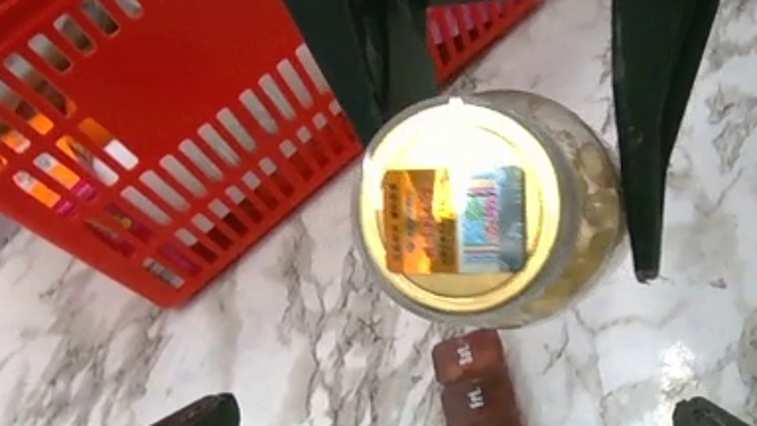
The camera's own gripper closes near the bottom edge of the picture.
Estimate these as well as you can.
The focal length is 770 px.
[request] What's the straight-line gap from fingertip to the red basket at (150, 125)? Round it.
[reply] roughly 37 centimeters
